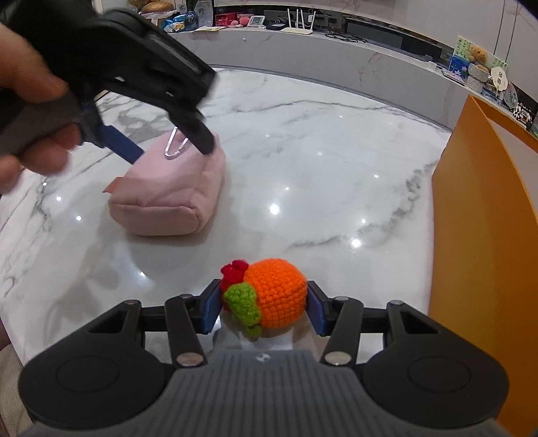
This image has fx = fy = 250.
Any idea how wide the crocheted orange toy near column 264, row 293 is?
4.2 cm
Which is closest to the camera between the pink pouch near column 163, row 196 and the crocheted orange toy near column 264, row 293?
the crocheted orange toy
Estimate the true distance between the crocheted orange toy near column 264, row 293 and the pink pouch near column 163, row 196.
10.0 cm
